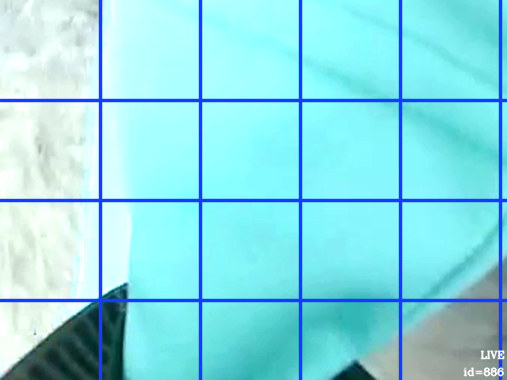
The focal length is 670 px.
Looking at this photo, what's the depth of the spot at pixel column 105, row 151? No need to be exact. 20 cm
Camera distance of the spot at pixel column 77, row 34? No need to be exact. 19 cm
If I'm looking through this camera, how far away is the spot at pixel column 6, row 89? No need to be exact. 20 cm
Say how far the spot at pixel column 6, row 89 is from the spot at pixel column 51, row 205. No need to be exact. 4 cm
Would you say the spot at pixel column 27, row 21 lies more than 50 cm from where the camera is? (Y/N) N
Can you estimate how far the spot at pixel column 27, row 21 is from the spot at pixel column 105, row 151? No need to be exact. 4 cm
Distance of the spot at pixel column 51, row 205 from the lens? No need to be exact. 21 cm
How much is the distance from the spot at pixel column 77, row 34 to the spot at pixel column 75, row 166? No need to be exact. 4 cm
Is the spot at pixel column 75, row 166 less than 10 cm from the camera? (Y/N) N
